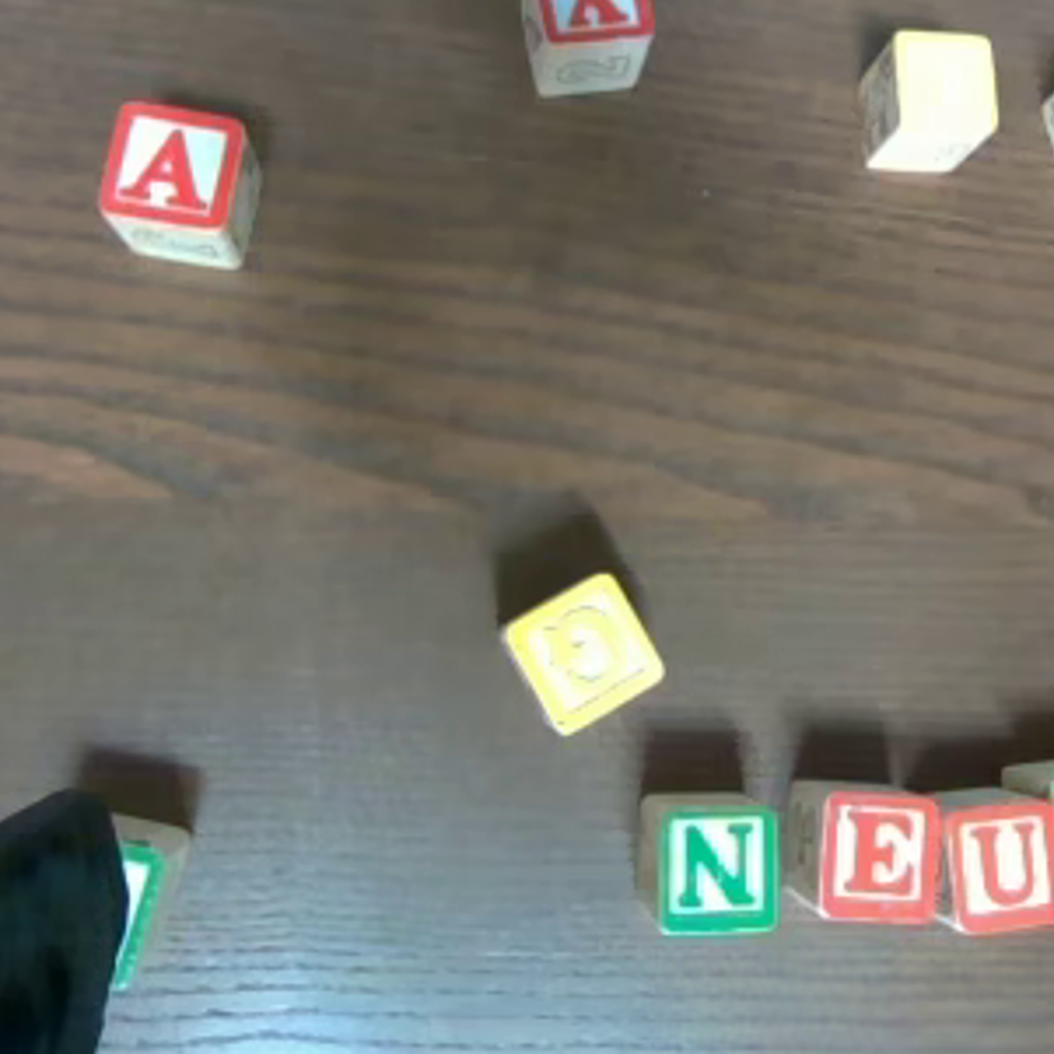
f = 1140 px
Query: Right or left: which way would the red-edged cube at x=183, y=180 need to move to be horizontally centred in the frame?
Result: right
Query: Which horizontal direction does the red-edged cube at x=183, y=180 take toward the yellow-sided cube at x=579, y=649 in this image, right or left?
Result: right
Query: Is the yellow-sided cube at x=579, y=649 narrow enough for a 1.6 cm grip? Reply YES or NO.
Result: NO
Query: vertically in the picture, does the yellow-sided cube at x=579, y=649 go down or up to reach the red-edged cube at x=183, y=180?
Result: up
